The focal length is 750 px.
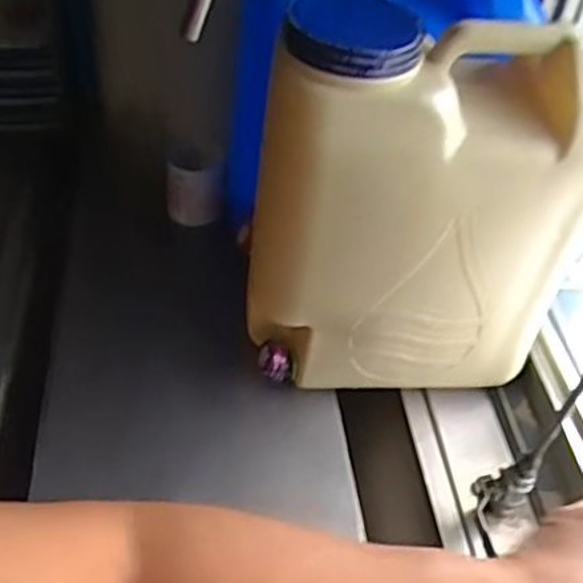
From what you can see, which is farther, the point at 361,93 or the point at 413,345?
the point at 413,345

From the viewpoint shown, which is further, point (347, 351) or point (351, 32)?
point (347, 351)

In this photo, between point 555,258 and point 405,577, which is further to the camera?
point 555,258

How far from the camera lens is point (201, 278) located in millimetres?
1352

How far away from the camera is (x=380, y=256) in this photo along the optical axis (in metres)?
0.691

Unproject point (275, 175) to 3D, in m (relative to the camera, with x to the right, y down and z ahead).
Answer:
(-0.016, -0.116, 0.749)

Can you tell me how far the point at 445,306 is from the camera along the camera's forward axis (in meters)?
0.750

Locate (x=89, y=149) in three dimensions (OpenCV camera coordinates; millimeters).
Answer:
(-327, -230, 1200)

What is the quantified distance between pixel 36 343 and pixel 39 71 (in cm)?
60.9

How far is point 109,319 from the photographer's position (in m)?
1.439

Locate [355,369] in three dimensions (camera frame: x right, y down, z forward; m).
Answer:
(0.071, 0.087, 0.832)

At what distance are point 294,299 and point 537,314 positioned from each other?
0.268m

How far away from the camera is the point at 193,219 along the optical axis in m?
1.083

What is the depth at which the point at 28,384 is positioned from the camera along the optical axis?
4.925 feet

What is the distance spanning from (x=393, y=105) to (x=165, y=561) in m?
0.392

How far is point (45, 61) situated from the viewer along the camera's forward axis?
107.6cm

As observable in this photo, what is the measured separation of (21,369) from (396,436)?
0.908 metres

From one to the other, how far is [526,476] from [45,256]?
39.11 inches

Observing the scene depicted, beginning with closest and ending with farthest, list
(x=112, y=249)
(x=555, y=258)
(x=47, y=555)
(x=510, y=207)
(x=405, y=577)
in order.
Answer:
(x=47, y=555), (x=405, y=577), (x=510, y=207), (x=555, y=258), (x=112, y=249)

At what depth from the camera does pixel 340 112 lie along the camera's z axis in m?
0.597

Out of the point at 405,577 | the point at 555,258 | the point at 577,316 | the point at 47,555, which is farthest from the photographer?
the point at 577,316

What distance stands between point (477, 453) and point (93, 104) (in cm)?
73.2

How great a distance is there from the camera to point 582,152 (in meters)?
0.649
